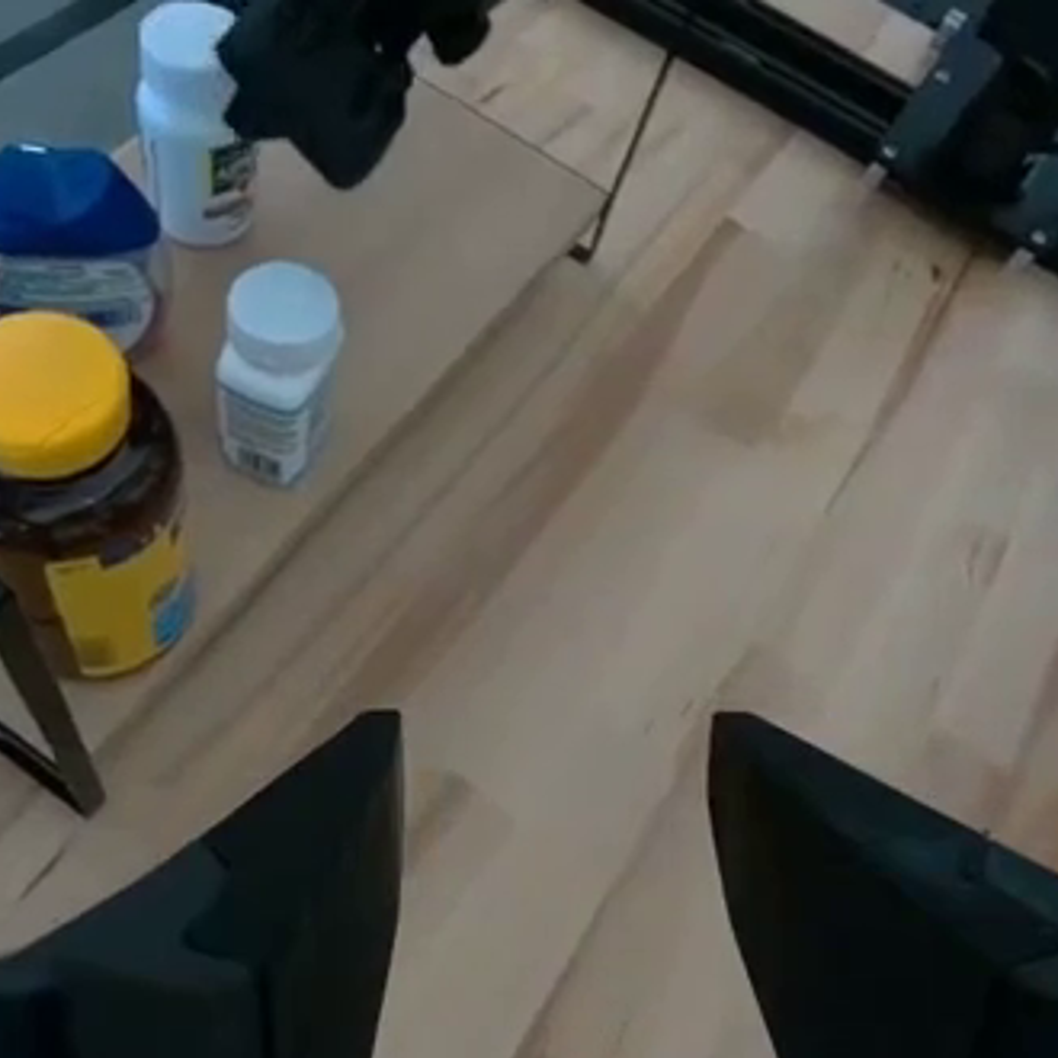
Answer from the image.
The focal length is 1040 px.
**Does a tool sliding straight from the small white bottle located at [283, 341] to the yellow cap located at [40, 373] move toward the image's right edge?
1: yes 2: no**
2: no

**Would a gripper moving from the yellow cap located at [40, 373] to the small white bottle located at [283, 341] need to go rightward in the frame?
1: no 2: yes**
2: yes

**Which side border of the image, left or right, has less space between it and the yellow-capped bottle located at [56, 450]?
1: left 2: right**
1: left

